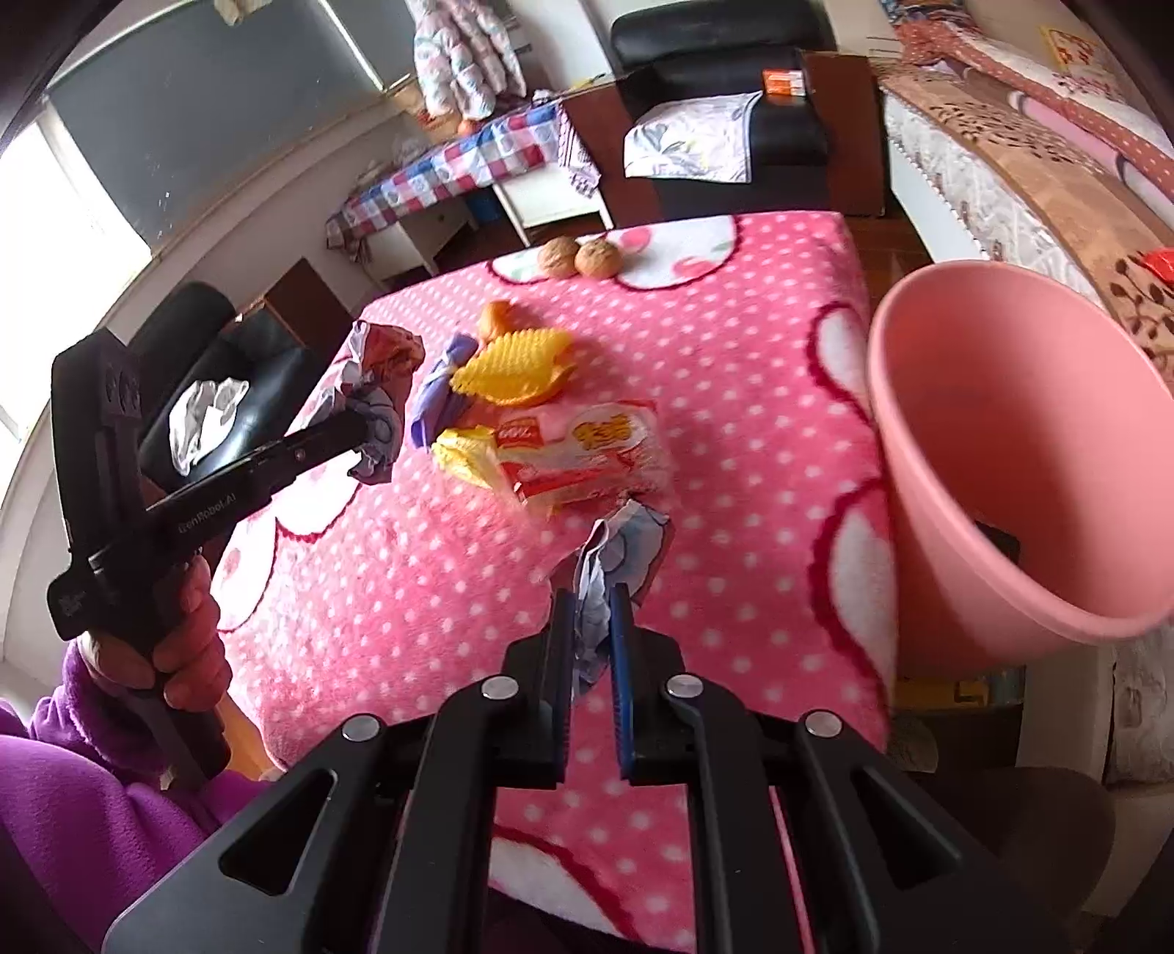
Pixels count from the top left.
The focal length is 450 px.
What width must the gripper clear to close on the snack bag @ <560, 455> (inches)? 1.8 in, roughly.
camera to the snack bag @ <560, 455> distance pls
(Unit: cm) Its depth is about 20.3 cm.
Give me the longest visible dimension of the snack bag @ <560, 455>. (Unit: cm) It's about 7.4 cm long.
